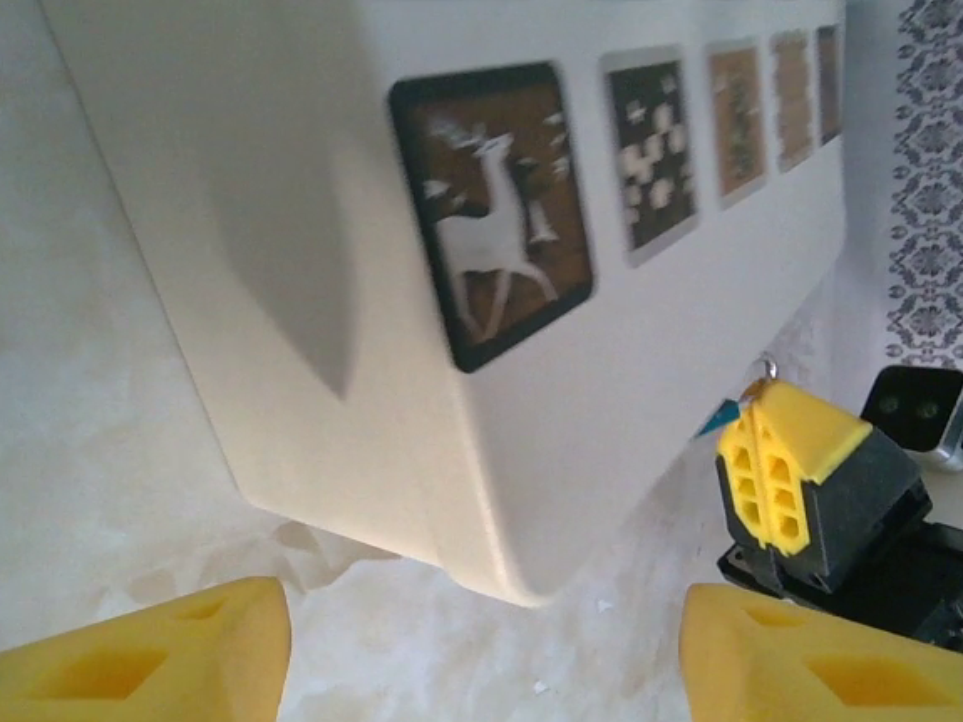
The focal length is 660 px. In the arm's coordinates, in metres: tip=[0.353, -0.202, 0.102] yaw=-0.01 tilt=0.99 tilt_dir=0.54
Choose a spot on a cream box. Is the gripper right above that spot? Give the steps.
Cream box: pixel (290, 218)
Spot straight below the gripper: (178, 524)
Gap right in the image: about -0.015 m, after correcting for the viewing angle (in raw pixels, the point is right of the landing spot)
Gap up in the image: about 0.057 m
Image right, in the arm's axes = (cos(yaw), sin(yaw)) = (cos(-0.01), sin(-0.01)) = (1.000, -0.010)
Image up, in the arm's axes = (-sin(yaw), cos(yaw)) = (0.010, 1.000)
Move = gap right * image right + gap up * image up = -0.015 * (1.000, -0.010) + 0.057 * (0.010, 1.000) = (-0.014, 0.057) m
Goal = tip + move = (0.353, -0.202) + (-0.014, 0.057) = (0.339, -0.145) m
Distance to move = sqrt((-0.014)^2 + 0.057^2) = 0.059 m
Lined up (within 0.02 m)? 0.059 >= 0.02, so no
